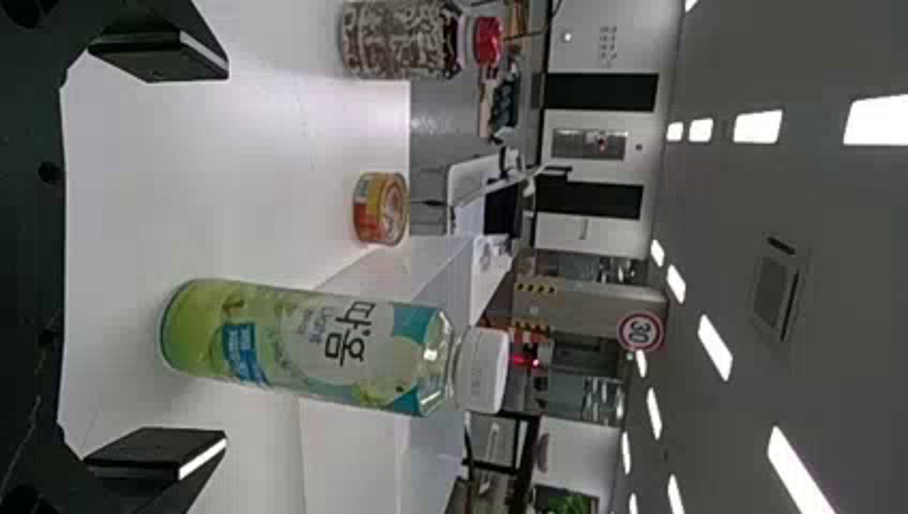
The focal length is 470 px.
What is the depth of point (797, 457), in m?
3.244
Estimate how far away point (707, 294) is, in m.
5.500
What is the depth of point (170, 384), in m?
0.255
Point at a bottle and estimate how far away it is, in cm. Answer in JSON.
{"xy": [358, 352], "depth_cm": 21.6}
